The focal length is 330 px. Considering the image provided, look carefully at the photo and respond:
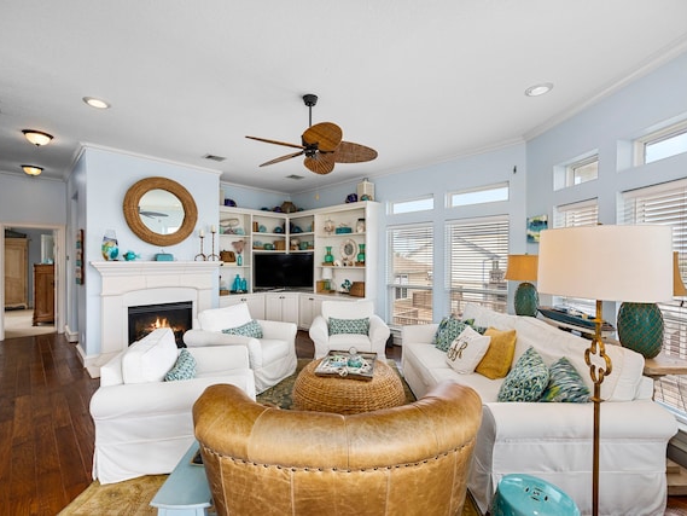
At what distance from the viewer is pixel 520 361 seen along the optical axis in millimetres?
2360

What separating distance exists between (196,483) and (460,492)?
1000mm

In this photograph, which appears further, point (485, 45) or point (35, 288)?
point (35, 288)

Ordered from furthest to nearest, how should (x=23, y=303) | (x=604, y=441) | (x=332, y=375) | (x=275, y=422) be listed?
(x=23, y=303), (x=332, y=375), (x=604, y=441), (x=275, y=422)

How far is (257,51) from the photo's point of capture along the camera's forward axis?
2227mm

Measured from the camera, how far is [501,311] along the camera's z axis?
4338 mm

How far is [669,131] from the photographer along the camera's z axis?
2.58 m

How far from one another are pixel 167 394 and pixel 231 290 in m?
4.18

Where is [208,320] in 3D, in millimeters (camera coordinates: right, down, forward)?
(-1479, 684, 3561)

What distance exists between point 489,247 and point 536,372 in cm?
261

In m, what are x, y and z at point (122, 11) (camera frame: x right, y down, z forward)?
(-1.26, -1.40, 1.84)

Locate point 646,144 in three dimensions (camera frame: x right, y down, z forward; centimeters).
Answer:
(246, -92, 280)

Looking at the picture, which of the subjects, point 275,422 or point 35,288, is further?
point 35,288

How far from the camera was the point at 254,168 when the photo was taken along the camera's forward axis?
5.17 m

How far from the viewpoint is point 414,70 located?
2521 mm

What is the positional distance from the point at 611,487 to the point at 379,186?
4570 millimetres

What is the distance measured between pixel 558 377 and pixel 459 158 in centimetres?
333

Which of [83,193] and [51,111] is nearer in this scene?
[51,111]

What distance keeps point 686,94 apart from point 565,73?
74cm

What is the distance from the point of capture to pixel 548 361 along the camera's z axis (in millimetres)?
2367

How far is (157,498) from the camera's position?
121 centimetres

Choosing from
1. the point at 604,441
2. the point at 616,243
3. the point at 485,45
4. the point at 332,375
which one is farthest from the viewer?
the point at 332,375

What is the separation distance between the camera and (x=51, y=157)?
445 centimetres
